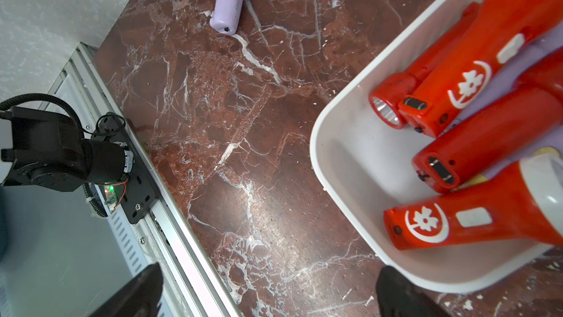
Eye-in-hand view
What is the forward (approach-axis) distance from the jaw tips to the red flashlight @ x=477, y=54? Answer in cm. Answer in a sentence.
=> The approach depth from the fingertips to the red flashlight @ x=477, y=54 is about 10.9 cm.
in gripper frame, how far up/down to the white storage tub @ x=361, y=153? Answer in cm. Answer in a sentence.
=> For the arm to point straight at the white storage tub @ x=361, y=153, its up/down shift in the gripper's own frame is 2.4 cm down.
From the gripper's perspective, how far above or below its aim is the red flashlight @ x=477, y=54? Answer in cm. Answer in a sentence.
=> To line the gripper up with the red flashlight @ x=477, y=54 in its own frame, it must move 7.6 cm up.
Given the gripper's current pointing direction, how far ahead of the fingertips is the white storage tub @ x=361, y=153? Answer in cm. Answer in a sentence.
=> Along where the gripper points, the separation between its tips and the white storage tub is 15.4 cm.
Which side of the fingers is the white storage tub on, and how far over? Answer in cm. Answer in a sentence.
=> Compared with the fingertips, the white storage tub sits off to the side by 10.4 cm to the right.
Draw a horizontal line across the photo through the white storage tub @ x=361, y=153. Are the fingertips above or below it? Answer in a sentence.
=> In the photo, the fingertips are below the white storage tub @ x=361, y=153.
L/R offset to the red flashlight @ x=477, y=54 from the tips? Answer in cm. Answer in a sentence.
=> For the fingers to line up with the red flashlight @ x=477, y=54, the hand should shift 15.2 cm to the right.
